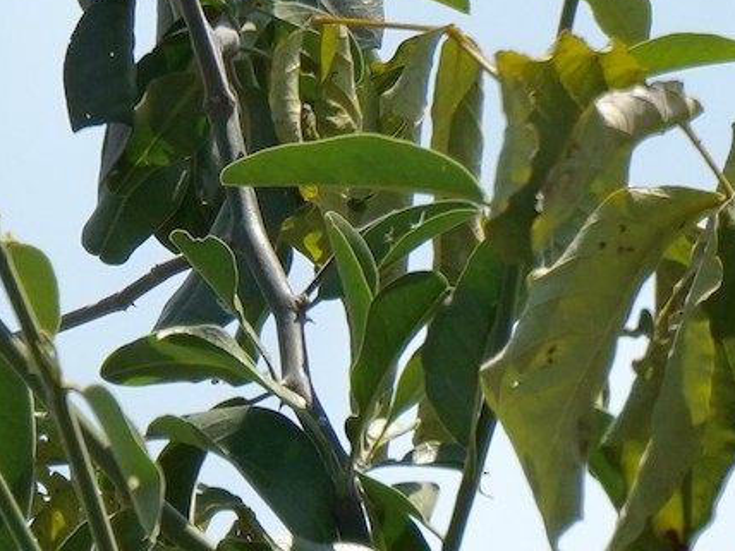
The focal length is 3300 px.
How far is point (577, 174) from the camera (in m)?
0.845
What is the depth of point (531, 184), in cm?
85.5
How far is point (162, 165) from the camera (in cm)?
115.6
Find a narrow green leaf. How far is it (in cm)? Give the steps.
Position in the image: (356, 167)
Endpoints: (225, 165), (471, 172)
Span in pixels = √((471 − 225)² + (172 − 165)²) = 246 px
Physical span ≈ 6.6 cm
Distance from the camera = focal length × physical span ÷ span in pixels = 3300 × 6.6 ÷ 246 = 88.5 cm
